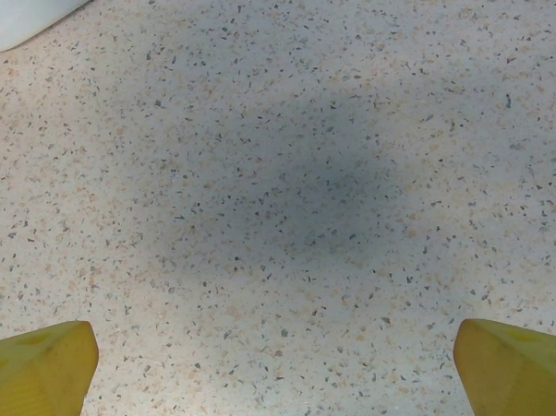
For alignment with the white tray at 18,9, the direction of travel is left.
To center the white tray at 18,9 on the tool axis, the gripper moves 14 centimeters to the left and 8 centimeters up.
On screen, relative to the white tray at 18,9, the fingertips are lower.
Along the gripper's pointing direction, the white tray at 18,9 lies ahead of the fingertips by 15 centimeters.
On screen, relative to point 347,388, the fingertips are higher.
